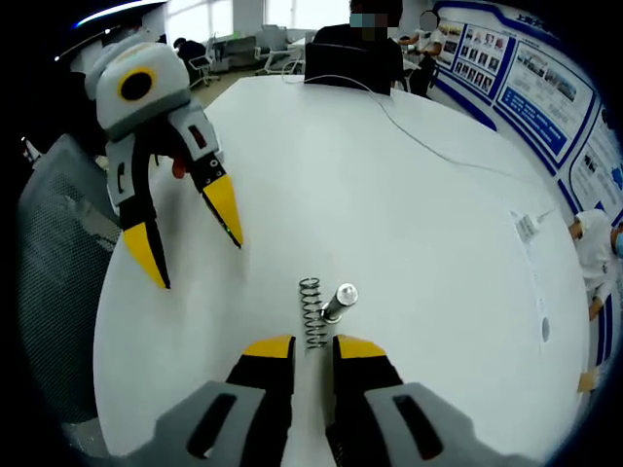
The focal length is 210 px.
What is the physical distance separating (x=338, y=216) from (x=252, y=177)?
10.5 centimetres

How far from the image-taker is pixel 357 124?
298 millimetres

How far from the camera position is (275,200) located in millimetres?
199

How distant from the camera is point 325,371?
0.411ft

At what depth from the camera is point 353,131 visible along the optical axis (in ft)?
0.923

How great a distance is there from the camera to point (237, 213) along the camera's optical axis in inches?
4.97

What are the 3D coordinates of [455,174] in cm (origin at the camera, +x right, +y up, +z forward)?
(22.2, 10.4, 25.8)

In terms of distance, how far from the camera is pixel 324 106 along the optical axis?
32.7 centimetres

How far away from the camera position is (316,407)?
110 mm

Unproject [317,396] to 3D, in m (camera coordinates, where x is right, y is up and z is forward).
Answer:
(0.002, -0.111, 0.115)

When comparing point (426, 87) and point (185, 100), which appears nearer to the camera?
point (185, 100)

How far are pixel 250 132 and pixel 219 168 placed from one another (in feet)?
0.591

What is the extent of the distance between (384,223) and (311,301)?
0.343ft

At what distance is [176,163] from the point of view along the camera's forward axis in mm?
144

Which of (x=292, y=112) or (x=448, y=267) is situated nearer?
(x=448, y=267)

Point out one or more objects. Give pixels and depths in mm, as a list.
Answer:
- spring (310,309): 147 mm
- pin (338,303): 99 mm

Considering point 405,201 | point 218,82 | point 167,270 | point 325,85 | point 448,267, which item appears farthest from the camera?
point 218,82
